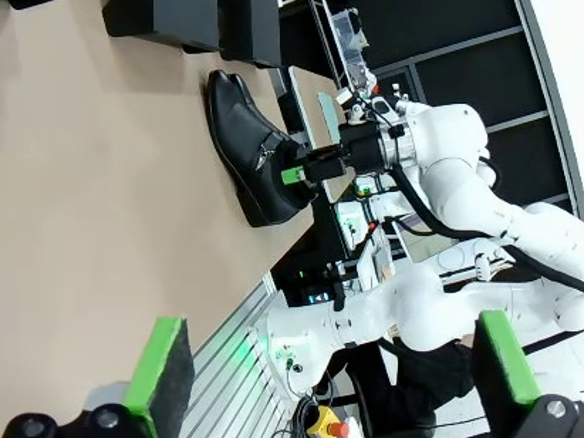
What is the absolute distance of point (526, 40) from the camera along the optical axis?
4.155m

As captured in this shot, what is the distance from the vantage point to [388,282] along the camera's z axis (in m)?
1.074

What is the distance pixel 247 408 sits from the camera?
37.16 inches

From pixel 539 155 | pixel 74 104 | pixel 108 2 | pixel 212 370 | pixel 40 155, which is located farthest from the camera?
pixel 539 155

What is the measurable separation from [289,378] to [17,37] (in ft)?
2.870

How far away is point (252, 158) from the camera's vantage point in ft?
2.637

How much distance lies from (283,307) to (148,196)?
2.193ft

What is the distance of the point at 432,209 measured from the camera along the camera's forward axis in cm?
79.9

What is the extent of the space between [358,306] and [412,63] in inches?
154.77

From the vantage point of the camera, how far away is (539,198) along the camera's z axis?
14.755ft

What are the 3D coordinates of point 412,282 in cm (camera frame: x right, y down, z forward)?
(24.1, 12.9, 101.2)

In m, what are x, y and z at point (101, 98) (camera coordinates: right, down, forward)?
(-0.210, -0.128, 0.528)

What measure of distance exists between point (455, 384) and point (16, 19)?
101.85 inches

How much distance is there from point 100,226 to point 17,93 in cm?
15.0

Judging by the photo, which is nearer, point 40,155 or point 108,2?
point 40,155

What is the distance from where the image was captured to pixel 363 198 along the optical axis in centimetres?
230.4

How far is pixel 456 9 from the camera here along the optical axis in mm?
4272

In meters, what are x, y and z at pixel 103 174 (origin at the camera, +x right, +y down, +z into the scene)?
(-0.194, -0.043, 0.503)

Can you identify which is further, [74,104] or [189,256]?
[189,256]

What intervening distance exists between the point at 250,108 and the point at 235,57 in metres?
0.155

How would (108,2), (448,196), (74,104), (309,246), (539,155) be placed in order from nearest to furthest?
(74,104)
(108,2)
(448,196)
(309,246)
(539,155)

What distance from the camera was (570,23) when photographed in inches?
147.69

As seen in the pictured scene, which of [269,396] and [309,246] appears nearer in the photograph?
[269,396]
